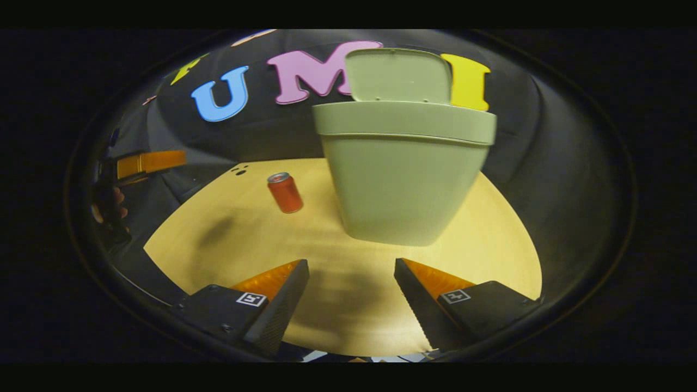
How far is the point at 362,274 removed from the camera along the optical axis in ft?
0.812

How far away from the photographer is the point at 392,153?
0.540 ft

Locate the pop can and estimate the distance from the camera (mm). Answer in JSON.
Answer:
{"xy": [285, 191], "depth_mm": 356}

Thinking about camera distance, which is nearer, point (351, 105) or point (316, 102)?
point (351, 105)

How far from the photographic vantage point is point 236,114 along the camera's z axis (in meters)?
0.421

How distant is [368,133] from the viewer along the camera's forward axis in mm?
154

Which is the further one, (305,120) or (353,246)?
(305,120)

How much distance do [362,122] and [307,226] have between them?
265mm

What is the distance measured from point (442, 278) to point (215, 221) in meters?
0.560

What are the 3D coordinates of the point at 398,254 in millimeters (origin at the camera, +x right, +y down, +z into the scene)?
(89, 91, 274)

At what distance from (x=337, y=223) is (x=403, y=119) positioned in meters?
0.266

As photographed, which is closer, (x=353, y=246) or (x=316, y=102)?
(x=353, y=246)

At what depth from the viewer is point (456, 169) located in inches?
6.10

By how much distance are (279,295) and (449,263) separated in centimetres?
28.1

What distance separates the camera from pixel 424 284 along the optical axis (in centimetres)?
9.3

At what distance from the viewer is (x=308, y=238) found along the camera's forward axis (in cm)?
31.8

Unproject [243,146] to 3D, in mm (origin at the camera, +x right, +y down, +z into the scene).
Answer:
(-516, -349, 612)

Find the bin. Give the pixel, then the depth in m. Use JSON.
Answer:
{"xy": [403, 173], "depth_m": 0.180}

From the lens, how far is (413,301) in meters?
0.094
